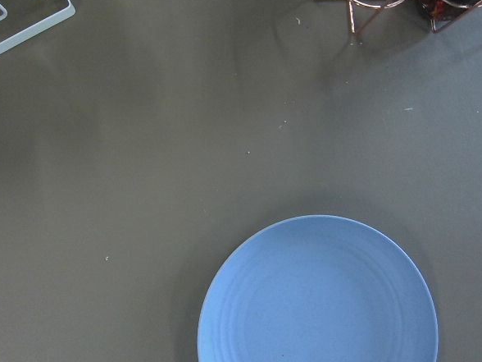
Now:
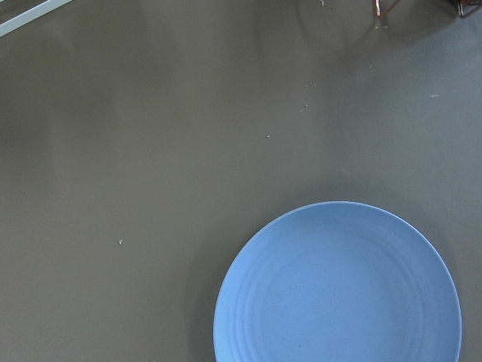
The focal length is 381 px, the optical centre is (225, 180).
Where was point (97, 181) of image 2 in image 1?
[83, 200]
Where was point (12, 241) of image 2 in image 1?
[2, 260]
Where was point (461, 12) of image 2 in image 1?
[433, 27]
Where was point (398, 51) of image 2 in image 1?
[373, 66]
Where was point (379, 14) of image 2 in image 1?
[353, 31]
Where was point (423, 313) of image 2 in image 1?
[401, 321]
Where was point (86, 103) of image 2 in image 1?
[71, 124]
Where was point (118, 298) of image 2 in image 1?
[105, 313]
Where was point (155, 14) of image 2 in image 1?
[136, 36]
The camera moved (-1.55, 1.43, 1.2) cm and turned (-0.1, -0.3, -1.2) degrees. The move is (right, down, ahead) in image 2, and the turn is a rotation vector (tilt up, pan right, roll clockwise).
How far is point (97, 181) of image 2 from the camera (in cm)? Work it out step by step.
Match in image 1: (83, 200)
Lens distortion: small
With the camera's turn undone = (83, 200) rotated by (0.1, 0.3, 1.2) degrees = (85, 196)
Shift in y = 196 - 181 = 15 px
Pixels from centre = 196 - 180 = 16 px
Depth = (focal length · move down - pixels from centre · move ahead) / shift = (381 · 1.43 - 16 · 1.2) / 15 = (544.83 - 19.2) / 15 = 525.63 / 15 = 35.0 cm
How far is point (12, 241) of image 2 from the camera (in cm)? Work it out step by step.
Match in image 1: (2, 260)
Lens distortion: small
With the camera's turn undone = (2, 260) rotated by (0.1, 0.3, 1.2) degrees = (3, 254)
Shift in y = 254 - 241 = 13 px
Pixels from centre = 254 - 180 = 74 px
Depth = (focal length · move down - pixels from centre · move ahead) / shift = (381 · 1.43 - 74 · 1.2) / 13 = (544.83 - 88.8) / 13 = 456.03 / 13 = 35.1 cm
